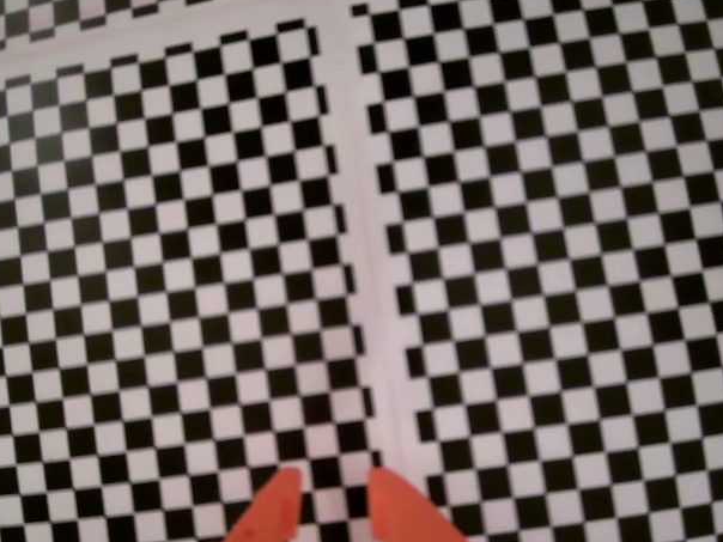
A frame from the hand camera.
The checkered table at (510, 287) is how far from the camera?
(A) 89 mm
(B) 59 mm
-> (A) 89 mm
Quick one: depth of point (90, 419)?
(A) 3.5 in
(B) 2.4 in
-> (A) 3.5 in
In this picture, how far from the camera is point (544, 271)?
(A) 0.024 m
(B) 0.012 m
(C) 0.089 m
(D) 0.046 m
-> (C) 0.089 m
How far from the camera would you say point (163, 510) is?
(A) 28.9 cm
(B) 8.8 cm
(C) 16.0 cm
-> (B) 8.8 cm
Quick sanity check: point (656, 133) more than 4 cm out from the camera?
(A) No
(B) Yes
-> (B) Yes
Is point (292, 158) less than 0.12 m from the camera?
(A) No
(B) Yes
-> (B) Yes
